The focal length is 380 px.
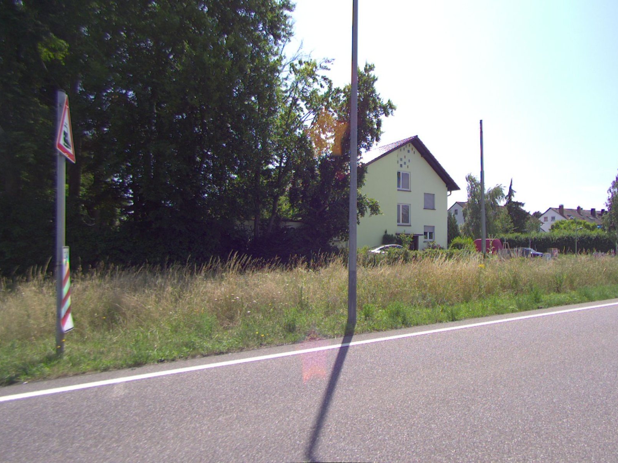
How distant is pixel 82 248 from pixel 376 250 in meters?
14.9

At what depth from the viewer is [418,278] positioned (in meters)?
9.29

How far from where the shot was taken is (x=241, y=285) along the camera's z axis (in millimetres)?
7608

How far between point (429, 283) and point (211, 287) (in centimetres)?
522

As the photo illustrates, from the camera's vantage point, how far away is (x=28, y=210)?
15.0 meters

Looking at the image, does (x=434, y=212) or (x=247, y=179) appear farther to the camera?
(x=434, y=212)

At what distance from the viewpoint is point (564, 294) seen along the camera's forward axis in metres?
9.22

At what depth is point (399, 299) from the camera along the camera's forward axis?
329 inches

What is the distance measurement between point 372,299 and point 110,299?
15.9ft

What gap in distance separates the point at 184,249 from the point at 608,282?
16.5m

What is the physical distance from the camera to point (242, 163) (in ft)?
56.0

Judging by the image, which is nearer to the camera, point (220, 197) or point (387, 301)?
point (387, 301)

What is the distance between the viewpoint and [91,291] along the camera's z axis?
6.51 meters

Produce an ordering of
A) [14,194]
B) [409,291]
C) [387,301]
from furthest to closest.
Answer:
[14,194] → [409,291] → [387,301]

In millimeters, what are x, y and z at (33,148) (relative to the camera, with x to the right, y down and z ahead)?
(-9944, -2875, 14514)

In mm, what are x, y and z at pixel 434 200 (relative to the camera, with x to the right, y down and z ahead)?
(11093, -2641, 32926)

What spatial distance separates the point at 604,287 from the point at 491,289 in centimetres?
398

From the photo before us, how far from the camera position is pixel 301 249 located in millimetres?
20404

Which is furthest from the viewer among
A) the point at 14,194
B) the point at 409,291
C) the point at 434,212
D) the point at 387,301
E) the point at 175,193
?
the point at 434,212

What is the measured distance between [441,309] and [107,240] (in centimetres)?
1418

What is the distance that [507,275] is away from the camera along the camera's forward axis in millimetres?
10486

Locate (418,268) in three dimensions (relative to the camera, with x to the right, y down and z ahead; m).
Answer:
(2.76, 0.89, 9.38)

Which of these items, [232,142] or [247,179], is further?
[247,179]
